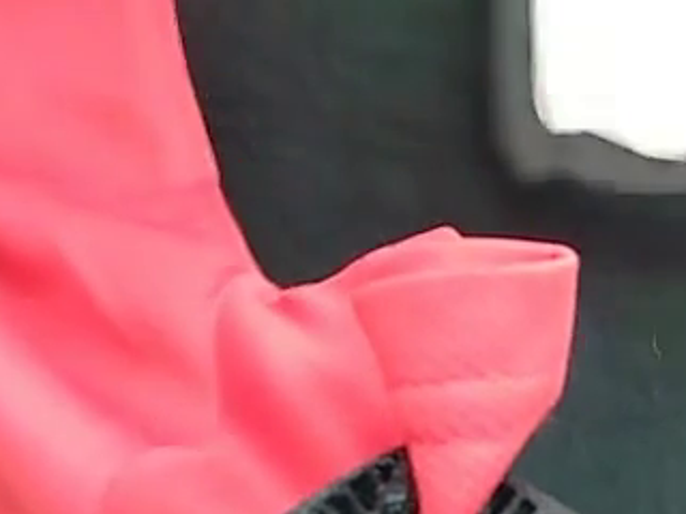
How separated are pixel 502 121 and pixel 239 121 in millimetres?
72

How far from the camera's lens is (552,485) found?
26.5 centimetres

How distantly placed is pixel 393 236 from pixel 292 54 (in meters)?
0.058

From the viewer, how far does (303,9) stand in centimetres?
28.3

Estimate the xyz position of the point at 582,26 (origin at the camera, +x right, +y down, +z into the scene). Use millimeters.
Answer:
(58, -57, 236)

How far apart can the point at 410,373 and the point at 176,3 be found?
0.603ft

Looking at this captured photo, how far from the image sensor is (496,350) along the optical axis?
0.404 feet

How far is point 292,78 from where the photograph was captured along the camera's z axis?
0.918 ft

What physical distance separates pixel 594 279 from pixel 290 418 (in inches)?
5.76

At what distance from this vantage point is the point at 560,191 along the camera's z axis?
0.909ft

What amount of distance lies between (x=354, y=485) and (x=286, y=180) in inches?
6.35

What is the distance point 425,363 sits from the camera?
0.411ft

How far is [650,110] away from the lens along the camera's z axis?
0.235 m

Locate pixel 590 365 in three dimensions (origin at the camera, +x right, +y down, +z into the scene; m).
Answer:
(0.071, 0.031, 0.271)

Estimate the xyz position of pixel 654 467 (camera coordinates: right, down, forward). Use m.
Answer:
(0.089, 0.061, 0.267)

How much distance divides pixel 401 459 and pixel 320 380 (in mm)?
27

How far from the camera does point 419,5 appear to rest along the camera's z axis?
284 mm

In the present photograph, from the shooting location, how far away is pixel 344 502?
0.119 metres
